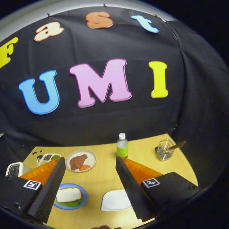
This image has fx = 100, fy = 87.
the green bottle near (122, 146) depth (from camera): 49.7 centimeters
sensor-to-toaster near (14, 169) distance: 28.0 centimeters
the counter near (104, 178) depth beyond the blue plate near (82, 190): 10.9 centimeters
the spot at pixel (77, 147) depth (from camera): 73.2 centimeters
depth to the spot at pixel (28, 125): 65.8 centimeters
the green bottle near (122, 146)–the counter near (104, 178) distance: 21.7 centimeters
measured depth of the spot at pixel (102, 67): 58.5 centimeters
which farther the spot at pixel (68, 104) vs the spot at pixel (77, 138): the spot at pixel (77, 138)
